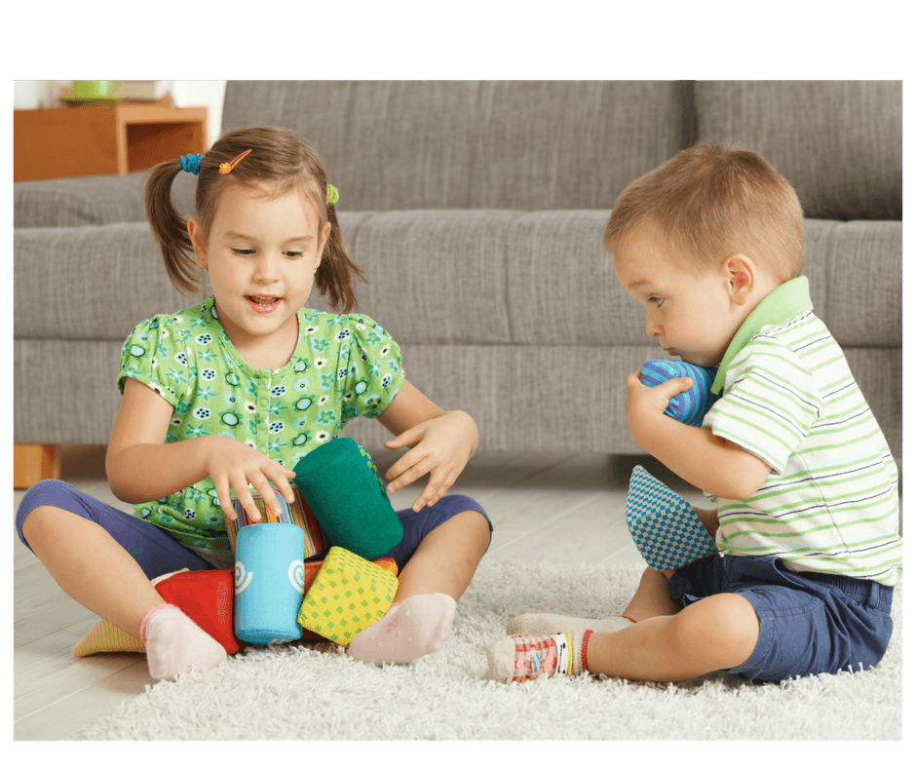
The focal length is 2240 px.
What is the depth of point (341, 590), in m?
2.096
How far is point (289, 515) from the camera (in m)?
2.176
